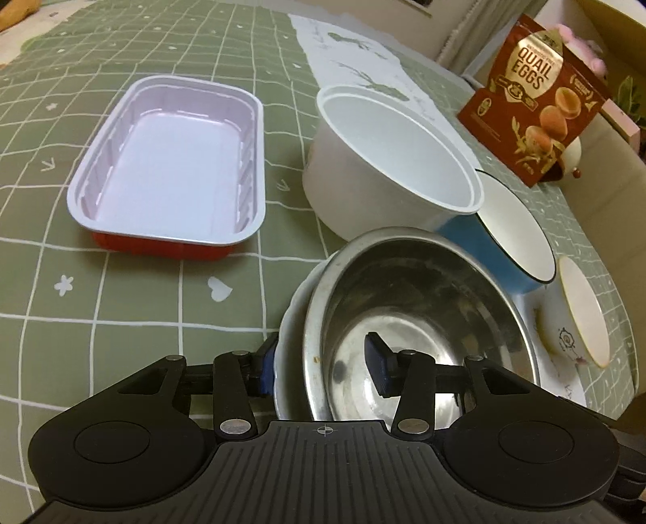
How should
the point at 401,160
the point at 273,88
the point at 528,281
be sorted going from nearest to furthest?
the point at 528,281 → the point at 401,160 → the point at 273,88

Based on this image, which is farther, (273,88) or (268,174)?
(273,88)

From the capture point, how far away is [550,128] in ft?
1.607

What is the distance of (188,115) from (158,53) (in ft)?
0.622

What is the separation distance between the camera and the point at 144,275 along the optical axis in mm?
154

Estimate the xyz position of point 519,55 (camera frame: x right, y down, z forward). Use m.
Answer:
(0.440, -0.477, 0.443)

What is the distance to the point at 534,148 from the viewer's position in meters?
0.531

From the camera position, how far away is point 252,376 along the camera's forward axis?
0.095 metres

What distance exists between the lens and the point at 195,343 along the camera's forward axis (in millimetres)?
148

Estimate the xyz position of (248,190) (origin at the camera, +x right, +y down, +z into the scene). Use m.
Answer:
(-0.048, -0.050, 0.188)

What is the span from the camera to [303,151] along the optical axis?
0.272m

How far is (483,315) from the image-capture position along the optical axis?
0.182 m

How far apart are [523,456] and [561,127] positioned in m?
0.757

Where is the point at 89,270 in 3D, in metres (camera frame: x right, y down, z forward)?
(-0.137, 0.002, 0.140)

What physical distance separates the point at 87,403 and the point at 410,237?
0.544ft

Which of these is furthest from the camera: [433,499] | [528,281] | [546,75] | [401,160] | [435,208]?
[546,75]

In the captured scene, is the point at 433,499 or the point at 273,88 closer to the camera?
the point at 433,499

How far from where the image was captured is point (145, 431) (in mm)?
52

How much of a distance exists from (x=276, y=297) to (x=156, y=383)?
109mm

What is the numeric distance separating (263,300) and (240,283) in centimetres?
1.8

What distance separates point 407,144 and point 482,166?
0.309 metres

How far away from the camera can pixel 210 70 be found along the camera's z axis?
11.71 inches

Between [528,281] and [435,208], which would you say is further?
[528,281]
